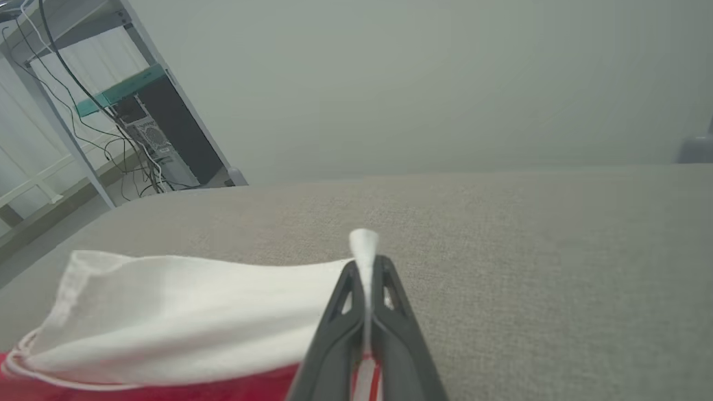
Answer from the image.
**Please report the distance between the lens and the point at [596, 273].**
18.0cm.

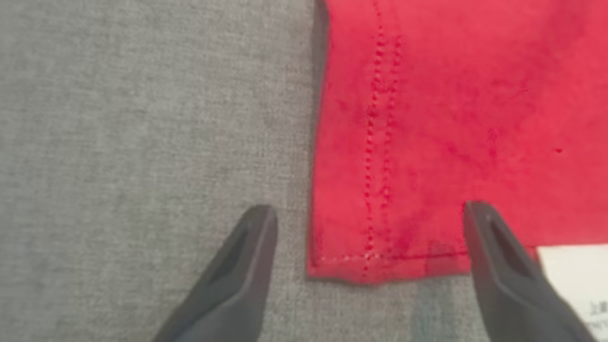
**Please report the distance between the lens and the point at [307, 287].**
10.9cm.

